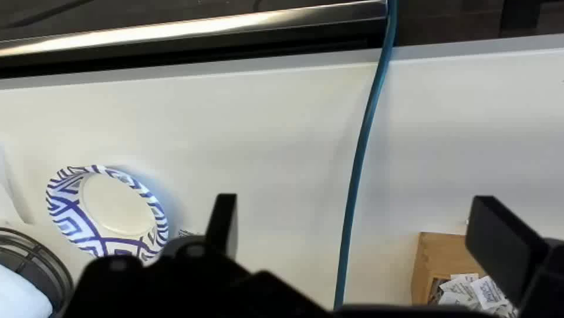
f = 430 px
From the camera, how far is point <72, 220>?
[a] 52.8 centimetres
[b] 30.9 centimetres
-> a
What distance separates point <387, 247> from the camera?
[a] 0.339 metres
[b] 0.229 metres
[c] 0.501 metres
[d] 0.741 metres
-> c
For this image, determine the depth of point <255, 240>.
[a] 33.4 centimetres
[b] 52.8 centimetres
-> b
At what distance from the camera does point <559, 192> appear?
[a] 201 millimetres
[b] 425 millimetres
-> b
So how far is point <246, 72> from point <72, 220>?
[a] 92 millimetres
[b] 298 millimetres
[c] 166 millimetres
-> b
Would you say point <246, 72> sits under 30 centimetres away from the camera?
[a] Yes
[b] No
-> b
